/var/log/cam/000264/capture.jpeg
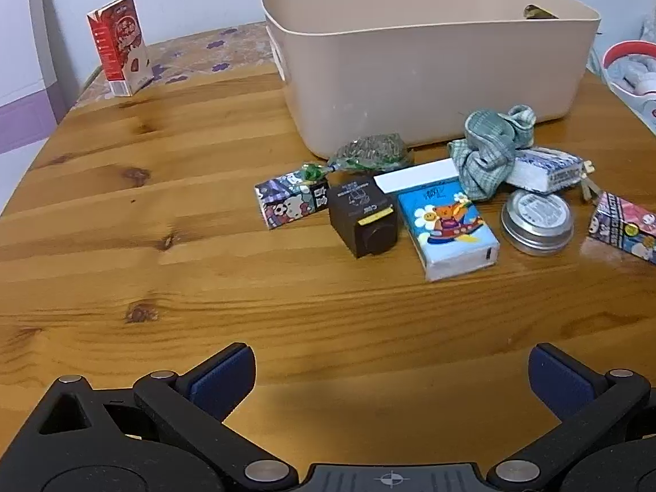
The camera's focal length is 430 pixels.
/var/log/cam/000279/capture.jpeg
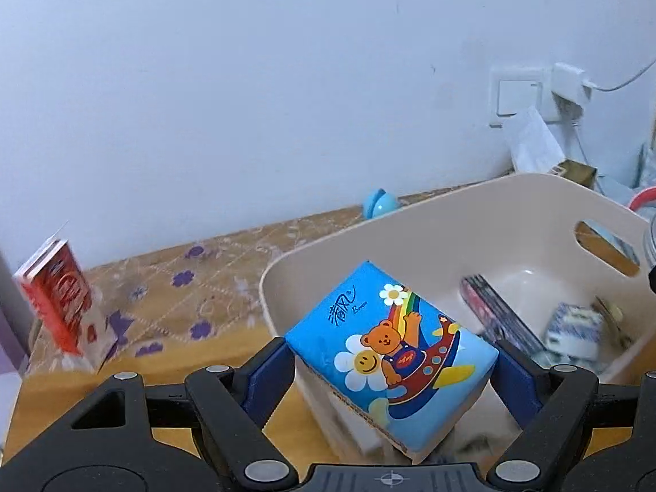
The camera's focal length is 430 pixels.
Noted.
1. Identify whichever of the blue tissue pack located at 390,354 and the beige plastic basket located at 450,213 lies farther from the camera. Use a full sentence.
In terms of distance to the camera, between the blue tissue pack located at 390,354 and the beige plastic basket located at 450,213 the larger belongs to the beige plastic basket.
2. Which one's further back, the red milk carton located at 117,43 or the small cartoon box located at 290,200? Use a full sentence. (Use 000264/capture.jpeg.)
Checking the red milk carton located at 117,43 against the small cartoon box located at 290,200, the farther from the camera turns out to be the red milk carton.
